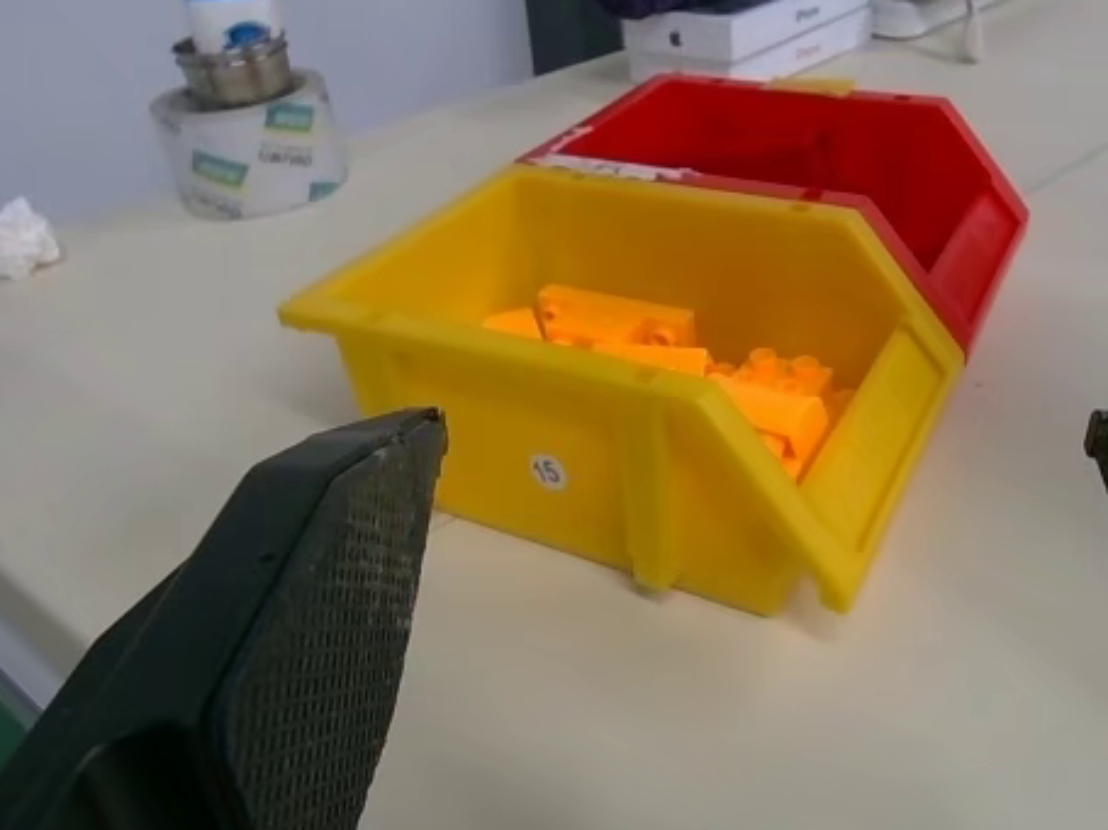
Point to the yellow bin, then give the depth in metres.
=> 629,429, 0.24 m
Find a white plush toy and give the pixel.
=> This image doesn't seem to have a white plush toy in it.
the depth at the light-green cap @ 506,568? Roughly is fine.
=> No light-green cap in view, so I can't say.
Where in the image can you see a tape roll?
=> 249,154
